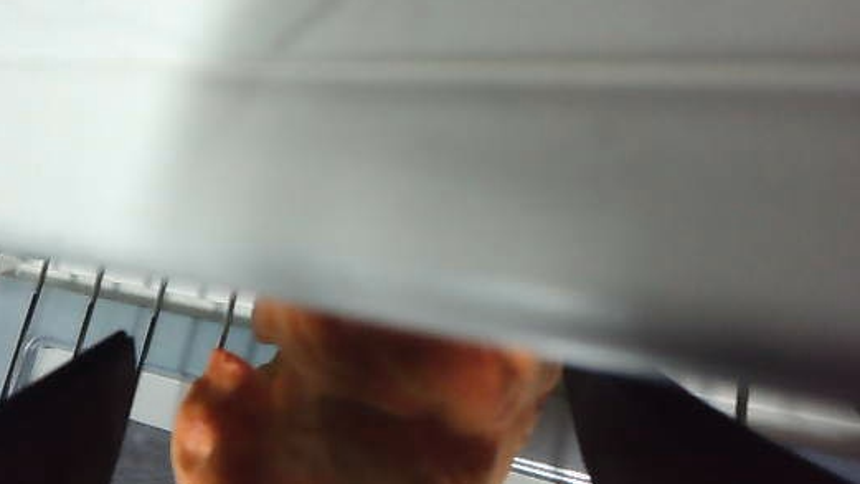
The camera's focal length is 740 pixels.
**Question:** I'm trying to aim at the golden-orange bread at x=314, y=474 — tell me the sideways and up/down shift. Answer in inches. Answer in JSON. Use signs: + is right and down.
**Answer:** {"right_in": -0.2, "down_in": 0.3}

